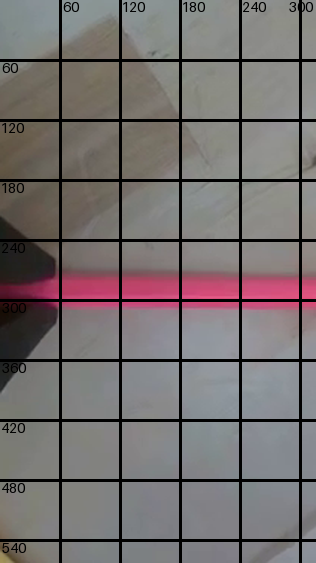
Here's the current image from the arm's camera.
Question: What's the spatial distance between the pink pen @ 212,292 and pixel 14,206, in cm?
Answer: Around 5.1 centimetres, point to point.

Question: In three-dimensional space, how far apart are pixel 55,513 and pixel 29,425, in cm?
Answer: Around 2.2 centimetres, point to point.

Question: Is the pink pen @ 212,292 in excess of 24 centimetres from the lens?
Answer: No.

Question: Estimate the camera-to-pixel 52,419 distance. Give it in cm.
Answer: Roughly 11.5 centimetres.

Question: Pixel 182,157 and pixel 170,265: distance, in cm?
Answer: Around 2.6 centimetres.

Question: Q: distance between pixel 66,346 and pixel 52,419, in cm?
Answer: It comes to 1.7 centimetres.

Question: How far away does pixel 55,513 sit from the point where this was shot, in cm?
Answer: The depth is 11.7 centimetres.

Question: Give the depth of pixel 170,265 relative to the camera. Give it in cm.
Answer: Maybe 11.7 centimetres.

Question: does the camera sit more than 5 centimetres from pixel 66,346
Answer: Yes.

